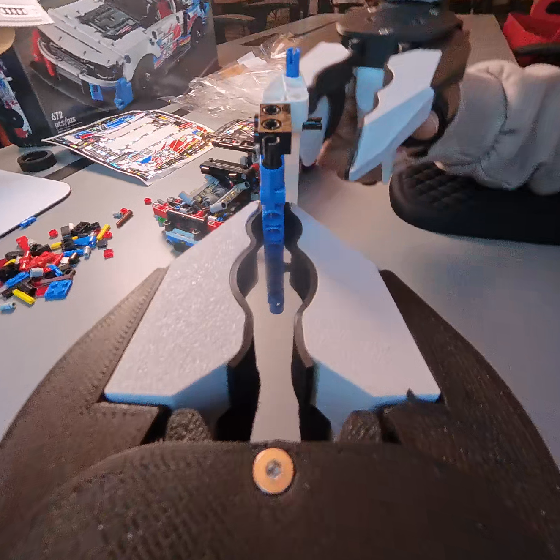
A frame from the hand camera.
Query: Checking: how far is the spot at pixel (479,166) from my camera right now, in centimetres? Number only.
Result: 31.1
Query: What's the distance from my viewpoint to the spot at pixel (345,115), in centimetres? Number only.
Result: 22.8
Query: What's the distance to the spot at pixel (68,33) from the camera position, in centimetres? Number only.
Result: 43.5
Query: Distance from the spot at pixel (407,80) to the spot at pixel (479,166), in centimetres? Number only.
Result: 19.6
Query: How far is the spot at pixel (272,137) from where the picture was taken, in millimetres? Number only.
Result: 94
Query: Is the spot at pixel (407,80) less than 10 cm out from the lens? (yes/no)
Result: no
